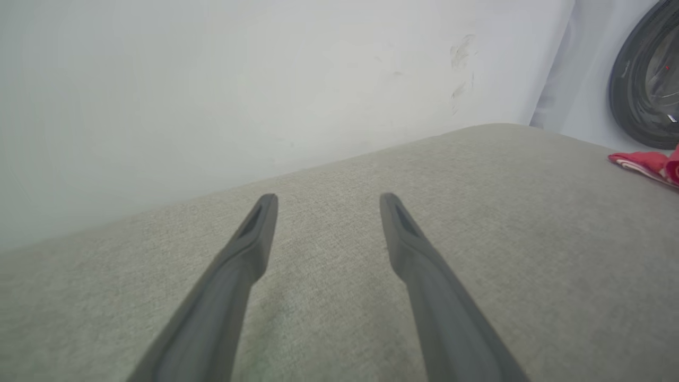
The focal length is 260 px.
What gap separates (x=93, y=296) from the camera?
0.14 m

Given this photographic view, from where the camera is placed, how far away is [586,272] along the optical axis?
15.9 cm

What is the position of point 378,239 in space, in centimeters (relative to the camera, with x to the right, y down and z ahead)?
(2.9, 4.1, 18.6)

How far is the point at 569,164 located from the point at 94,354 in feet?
1.49

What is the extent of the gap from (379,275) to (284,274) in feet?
0.19

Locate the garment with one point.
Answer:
[644,164]

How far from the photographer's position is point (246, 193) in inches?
9.94

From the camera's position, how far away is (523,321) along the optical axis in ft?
0.43

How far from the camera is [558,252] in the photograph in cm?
17.4

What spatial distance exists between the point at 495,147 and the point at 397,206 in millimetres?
339

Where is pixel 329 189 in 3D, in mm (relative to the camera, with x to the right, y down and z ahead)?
(-8, 7, 253)

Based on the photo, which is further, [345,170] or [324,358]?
[345,170]

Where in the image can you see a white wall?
(238, 95)

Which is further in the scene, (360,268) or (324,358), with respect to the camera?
(360,268)

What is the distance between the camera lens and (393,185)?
0.844ft

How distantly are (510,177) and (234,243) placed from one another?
11.46 inches

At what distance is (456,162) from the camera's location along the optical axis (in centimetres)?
31.2

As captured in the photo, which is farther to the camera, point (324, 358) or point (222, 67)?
point (222, 67)

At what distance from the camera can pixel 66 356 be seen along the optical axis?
0.371ft
